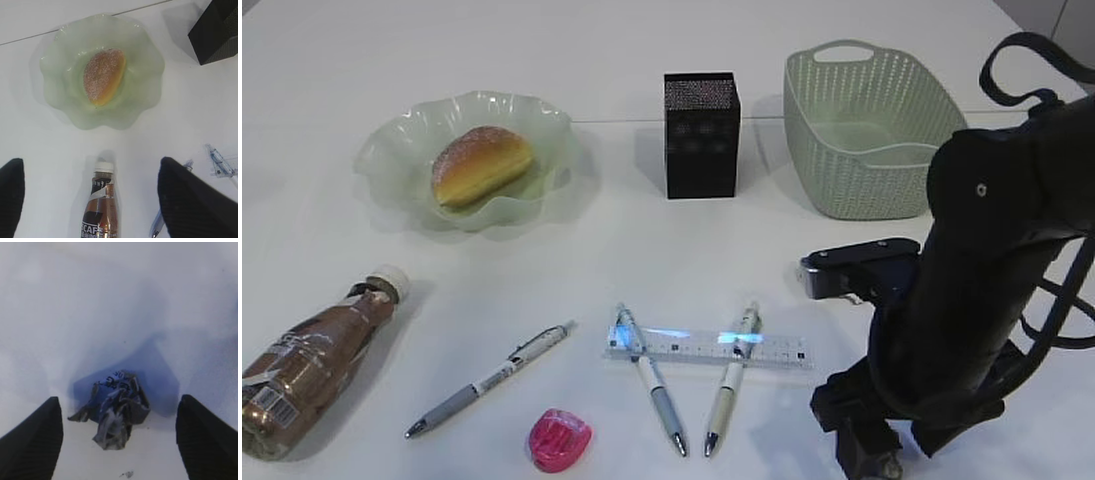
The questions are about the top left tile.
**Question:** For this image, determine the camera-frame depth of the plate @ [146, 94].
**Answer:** 44.3 cm from the camera.

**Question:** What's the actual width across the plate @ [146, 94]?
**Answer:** It measures about 21.5 cm.

